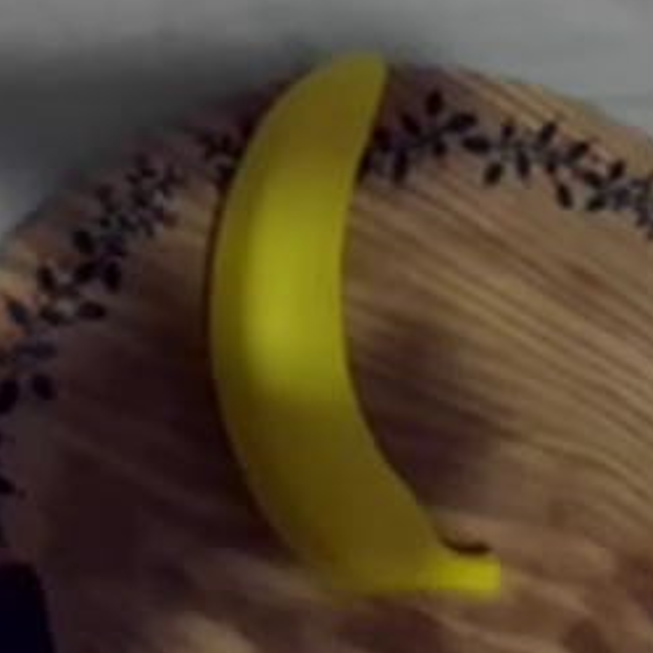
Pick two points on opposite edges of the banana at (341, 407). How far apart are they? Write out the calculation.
Physical size ~ 12.4 cm
Endpoints: (274, 105), (383, 593)
Size in pixels = sqrt((383 - 274)**2 + (593 - 105)**2) = 500 px
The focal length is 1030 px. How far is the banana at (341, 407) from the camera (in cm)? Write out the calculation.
Distance from the camera = focal length * physical size / size in pixels = 1030 * 12.4 / 500 = 25.5 cm
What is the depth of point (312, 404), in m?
0.237
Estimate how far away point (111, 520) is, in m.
0.254
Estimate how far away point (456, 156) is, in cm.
27.9
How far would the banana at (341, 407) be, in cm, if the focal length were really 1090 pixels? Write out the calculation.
Distance from the camera = focal length * physical size / size in pixels = 1090 * 12.4 / 500 = 27.0 cm
